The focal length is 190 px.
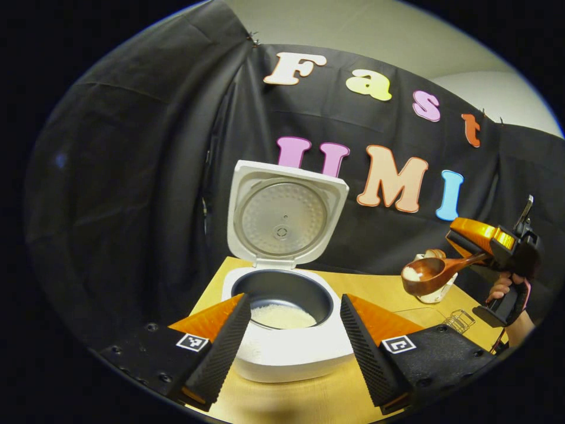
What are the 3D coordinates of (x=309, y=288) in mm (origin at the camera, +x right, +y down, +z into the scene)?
(57, 188, 375)

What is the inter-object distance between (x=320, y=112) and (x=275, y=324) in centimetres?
83.7

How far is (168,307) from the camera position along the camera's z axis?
617 mm

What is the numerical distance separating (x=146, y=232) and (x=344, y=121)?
88.2 cm

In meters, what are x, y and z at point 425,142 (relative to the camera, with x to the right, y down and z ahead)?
(0.643, -0.369, 0.621)

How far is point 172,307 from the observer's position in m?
0.645

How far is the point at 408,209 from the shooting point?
2.308 ft

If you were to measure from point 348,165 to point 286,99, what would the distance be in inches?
17.09

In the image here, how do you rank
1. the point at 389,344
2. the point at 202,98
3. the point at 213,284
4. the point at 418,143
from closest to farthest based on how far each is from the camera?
the point at 389,344 → the point at 213,284 → the point at 202,98 → the point at 418,143

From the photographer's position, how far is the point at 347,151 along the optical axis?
69.0 centimetres

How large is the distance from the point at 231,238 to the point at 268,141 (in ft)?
1.781

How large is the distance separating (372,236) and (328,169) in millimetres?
389

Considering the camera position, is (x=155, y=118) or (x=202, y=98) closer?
(x=155, y=118)

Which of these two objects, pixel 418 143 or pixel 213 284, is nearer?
pixel 213 284

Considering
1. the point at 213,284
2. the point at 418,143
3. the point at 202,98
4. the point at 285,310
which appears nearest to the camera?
the point at 285,310

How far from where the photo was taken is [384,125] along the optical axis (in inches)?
25.27

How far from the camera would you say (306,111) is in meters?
0.689

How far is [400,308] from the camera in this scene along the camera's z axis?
451 mm

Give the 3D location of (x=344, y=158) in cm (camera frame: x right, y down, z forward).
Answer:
(24.7, -24.7, 70.3)

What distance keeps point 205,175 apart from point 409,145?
882mm

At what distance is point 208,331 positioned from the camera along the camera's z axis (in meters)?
0.080

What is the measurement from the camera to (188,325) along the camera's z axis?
3.24 inches

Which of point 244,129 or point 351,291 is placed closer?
point 351,291
